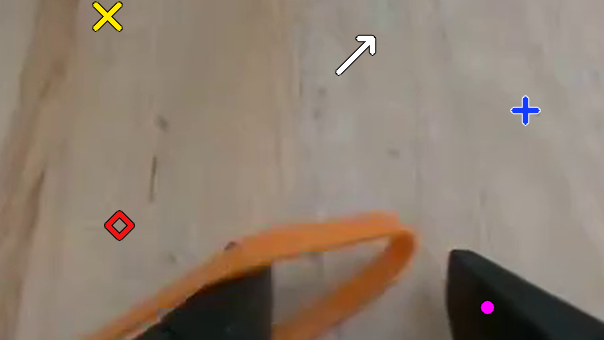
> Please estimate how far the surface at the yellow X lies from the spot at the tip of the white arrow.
0.058 m.
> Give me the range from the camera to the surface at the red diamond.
0.100 m.
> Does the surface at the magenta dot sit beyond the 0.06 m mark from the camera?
Yes.
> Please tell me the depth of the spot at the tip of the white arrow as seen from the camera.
0.128 m.
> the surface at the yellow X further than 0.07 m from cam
Yes.
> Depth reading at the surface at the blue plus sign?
0.125 m.
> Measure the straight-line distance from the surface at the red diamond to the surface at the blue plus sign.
0.088 m.
